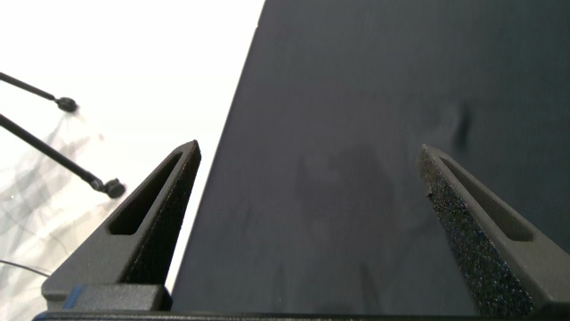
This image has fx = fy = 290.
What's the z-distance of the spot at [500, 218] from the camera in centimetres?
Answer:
8.8 cm.
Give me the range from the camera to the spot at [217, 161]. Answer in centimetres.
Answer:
45.4 cm.
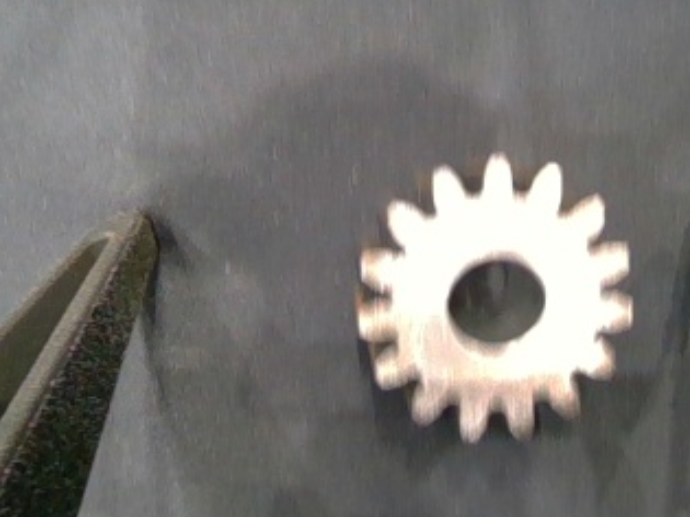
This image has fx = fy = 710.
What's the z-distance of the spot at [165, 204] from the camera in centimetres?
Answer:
13.1 cm.
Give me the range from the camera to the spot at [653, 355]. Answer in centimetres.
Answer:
13.6 cm.
